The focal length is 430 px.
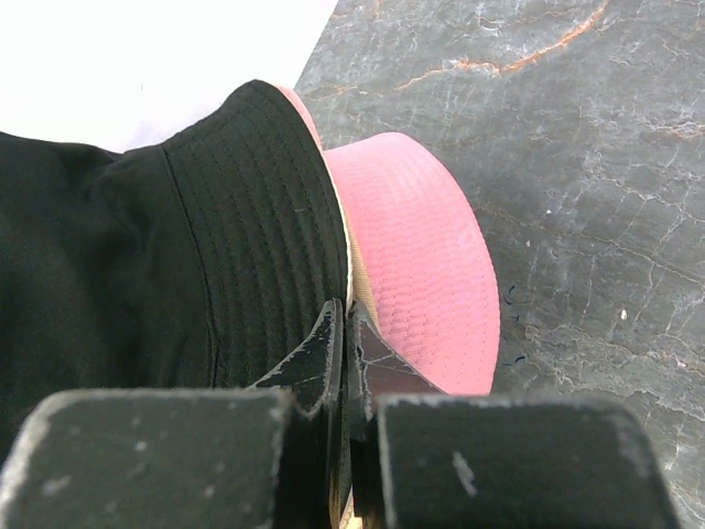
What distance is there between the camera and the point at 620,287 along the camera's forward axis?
0.797 feet

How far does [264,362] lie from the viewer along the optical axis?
0.494 ft

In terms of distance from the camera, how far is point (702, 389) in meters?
0.209

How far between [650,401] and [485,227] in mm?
147

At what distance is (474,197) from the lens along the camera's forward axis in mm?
326

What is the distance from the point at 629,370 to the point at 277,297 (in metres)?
0.199

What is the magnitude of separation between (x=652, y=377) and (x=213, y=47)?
58.1 centimetres

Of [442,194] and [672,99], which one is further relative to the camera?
[672,99]

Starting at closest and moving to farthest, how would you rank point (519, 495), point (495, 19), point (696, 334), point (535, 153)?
point (519, 495), point (696, 334), point (535, 153), point (495, 19)

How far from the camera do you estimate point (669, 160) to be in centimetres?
24.0

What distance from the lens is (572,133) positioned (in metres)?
0.283

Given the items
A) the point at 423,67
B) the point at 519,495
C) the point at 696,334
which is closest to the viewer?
the point at 519,495

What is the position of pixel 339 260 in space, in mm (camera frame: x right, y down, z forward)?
(-4, -2, 149)

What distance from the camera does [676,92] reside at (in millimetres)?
245

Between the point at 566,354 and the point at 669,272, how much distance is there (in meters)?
0.070

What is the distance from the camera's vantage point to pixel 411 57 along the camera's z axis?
1.344ft

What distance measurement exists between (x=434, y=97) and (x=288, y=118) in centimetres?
24.9

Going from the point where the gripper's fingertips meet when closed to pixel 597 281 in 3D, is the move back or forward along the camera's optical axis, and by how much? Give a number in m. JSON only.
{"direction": "forward", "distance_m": 0.103}

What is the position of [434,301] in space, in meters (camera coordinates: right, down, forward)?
(0.031, 0.014, 0.165)

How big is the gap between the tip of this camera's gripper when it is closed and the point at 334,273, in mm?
15

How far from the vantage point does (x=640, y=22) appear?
0.268 metres

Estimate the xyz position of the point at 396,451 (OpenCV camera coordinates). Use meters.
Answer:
(0.003, 0.014, 0.033)

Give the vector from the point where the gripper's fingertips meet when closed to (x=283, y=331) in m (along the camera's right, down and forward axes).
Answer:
(-0.022, 0.006, 0.001)

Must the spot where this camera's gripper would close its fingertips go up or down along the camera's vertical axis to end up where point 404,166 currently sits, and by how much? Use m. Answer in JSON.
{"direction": "up", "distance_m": 0.059}

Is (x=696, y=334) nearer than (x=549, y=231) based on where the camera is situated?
Yes

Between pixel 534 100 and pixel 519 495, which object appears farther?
pixel 534 100

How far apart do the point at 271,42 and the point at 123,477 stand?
0.646m
